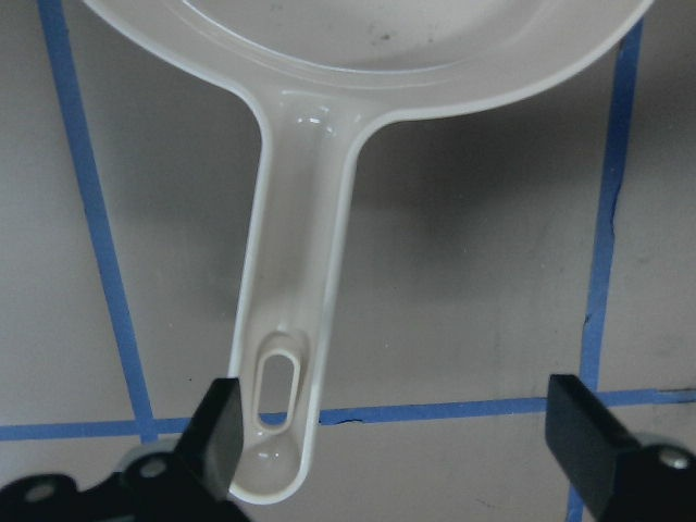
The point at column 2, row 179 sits 0.23 m from the camera.
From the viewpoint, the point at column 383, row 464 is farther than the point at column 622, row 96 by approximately 0.06 m.
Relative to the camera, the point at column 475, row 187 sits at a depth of 0.23 m.
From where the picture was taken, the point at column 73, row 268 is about 0.24 m away.
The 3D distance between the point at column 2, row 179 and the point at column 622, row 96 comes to 0.28 m.
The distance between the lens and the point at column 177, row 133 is 0.22 m.
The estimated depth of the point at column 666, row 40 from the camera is 0.21 m.
